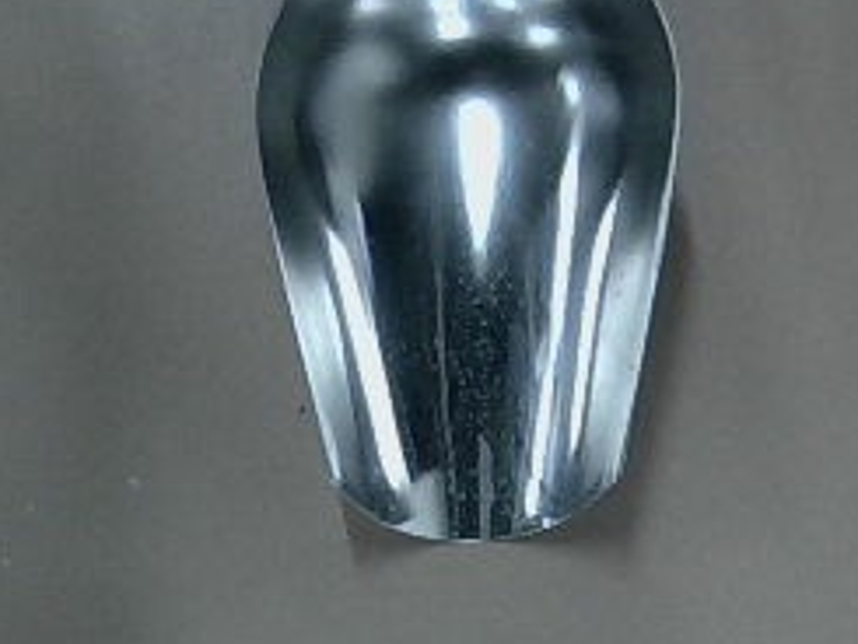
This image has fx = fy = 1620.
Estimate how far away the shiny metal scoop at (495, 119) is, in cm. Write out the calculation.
Physical size ≈ 9.4 cm
Edge pixels: (260, 119), (674, 119)
Size in pixels = 674 − 260 = 414 px
Distance from the camera = focal length × physical size / size in pixels = 1620 × 9.4 / 414 = 36.8 cm
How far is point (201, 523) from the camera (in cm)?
40.6
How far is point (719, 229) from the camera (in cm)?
40.0
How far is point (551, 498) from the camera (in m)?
0.38
